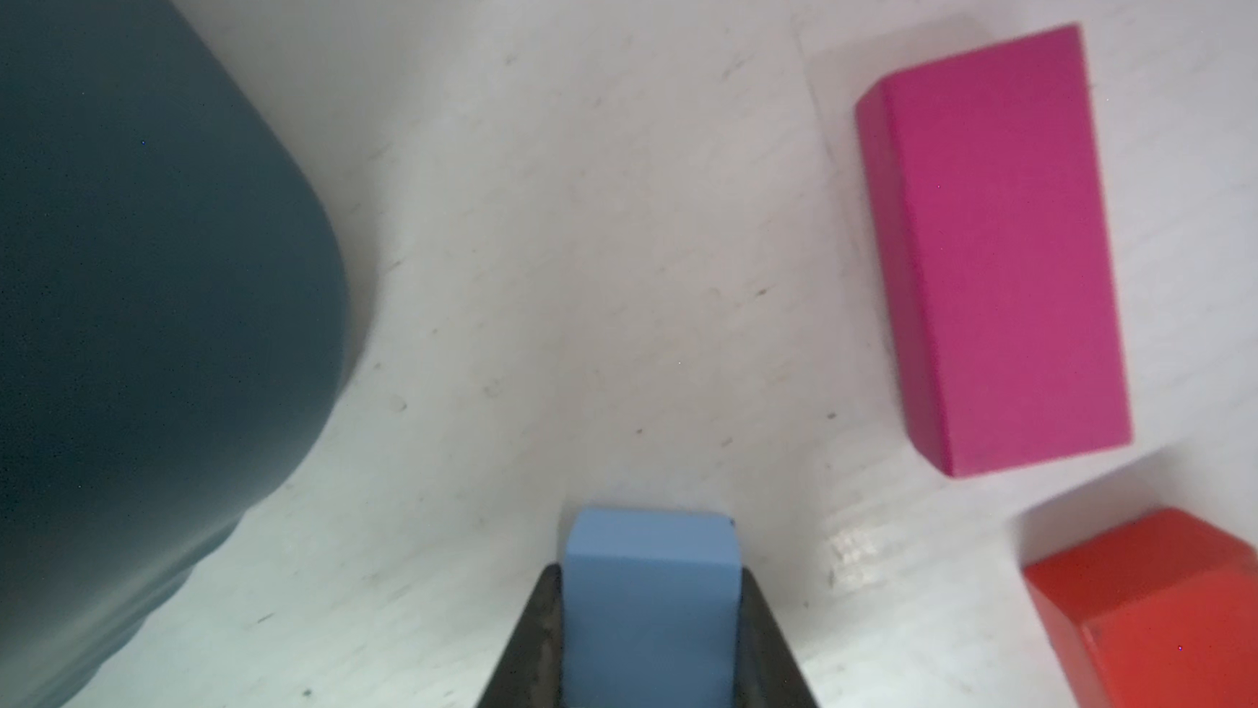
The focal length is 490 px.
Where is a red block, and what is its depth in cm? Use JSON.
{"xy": [1159, 612], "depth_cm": 7.8}
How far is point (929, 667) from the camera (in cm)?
9.8
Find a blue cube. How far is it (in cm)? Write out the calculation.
Pixel: (653, 566)
Edge pixels: (564, 608), (737, 617)
Span in pixels = √((737 − 564)² + (617 − 608)²) = 173 px
Actual span ≈ 2.9 cm
Depth = focal length × actual span / span in pixels = 490 × 2.9 / 173 = 8.2 cm
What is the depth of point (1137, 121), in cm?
8.1
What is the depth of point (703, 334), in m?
0.093
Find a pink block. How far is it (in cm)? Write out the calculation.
Pixel: (976, 127)
Edge pixels: (964, 53), (1031, 462)
Span in pixels = √((1031 − 964)² + (462 − 53)²) = 414 px
Actual span ≈ 5.9 cm
Depth = focal length × actual span / span in pixels = 490 × 5.9 / 414 = 7.0 cm
